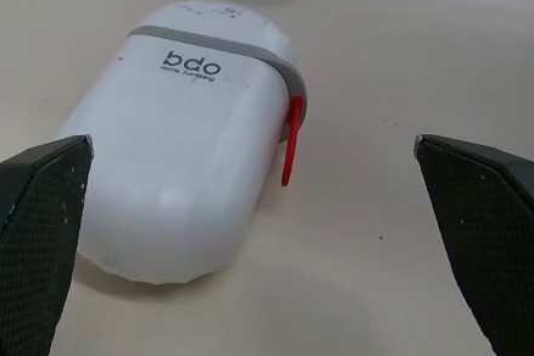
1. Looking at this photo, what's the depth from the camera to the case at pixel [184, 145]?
About 5.1 inches
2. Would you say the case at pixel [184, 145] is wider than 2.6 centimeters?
Yes
